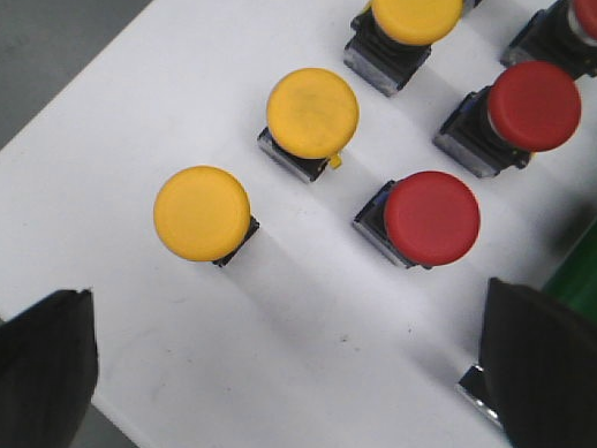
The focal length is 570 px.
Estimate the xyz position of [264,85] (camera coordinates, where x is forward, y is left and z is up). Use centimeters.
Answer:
(30.4, 1.8, 7.5)

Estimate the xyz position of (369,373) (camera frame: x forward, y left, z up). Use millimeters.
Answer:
(297, -36, -77)

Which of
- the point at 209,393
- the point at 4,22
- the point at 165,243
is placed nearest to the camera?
the point at 165,243

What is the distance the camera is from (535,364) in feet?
0.324

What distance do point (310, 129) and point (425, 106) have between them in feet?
0.351

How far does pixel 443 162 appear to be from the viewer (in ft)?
1.008

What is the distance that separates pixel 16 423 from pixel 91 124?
9.30 inches

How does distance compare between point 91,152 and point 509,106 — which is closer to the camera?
point 509,106

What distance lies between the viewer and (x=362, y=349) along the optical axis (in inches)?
11.71

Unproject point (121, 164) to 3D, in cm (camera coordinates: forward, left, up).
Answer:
(29.6, 9.3, 3.1)

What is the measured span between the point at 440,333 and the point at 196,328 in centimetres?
12.6

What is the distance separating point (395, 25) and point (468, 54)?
9.6 centimetres

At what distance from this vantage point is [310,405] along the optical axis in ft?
0.963

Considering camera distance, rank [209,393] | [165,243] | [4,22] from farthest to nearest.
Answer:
[4,22], [209,393], [165,243]

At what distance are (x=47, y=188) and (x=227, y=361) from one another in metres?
0.128

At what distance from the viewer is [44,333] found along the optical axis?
9.2 centimetres

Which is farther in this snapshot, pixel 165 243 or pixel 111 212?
pixel 111 212

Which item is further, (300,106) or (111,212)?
(111,212)

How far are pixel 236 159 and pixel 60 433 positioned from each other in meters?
0.212

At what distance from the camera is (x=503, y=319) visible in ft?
0.359

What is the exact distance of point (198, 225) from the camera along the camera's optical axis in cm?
22.1

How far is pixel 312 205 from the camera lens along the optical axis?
0.301m

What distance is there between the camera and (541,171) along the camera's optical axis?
0.310 metres
